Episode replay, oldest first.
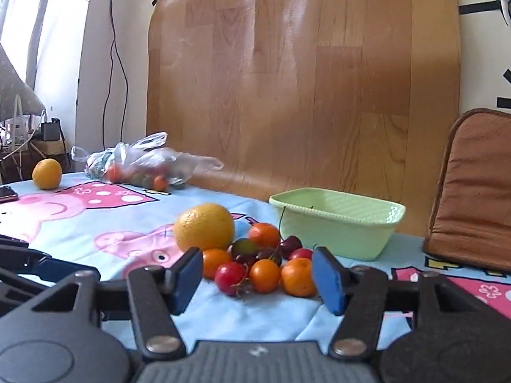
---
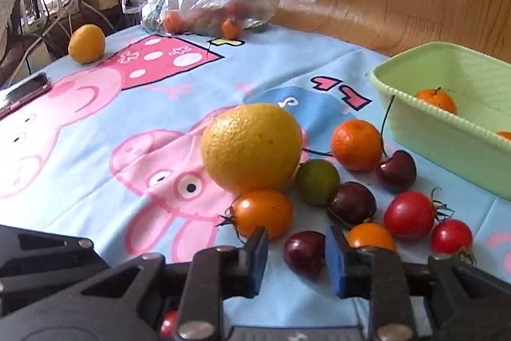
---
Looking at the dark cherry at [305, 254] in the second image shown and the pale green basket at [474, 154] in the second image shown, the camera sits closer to the dark cherry.
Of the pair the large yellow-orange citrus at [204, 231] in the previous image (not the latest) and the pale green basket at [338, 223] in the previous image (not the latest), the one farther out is the pale green basket.
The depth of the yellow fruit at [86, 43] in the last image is 434 mm.
